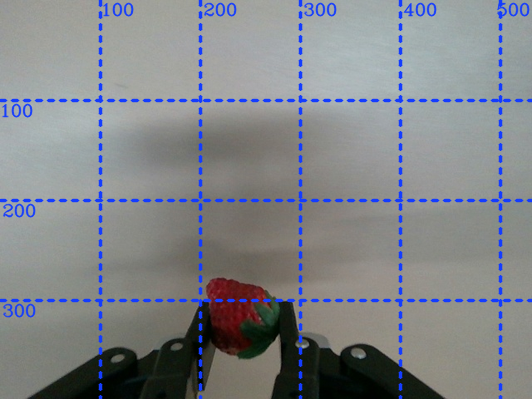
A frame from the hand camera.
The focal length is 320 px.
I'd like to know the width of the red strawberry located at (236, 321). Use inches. 1.2
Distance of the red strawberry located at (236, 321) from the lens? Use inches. 5.3
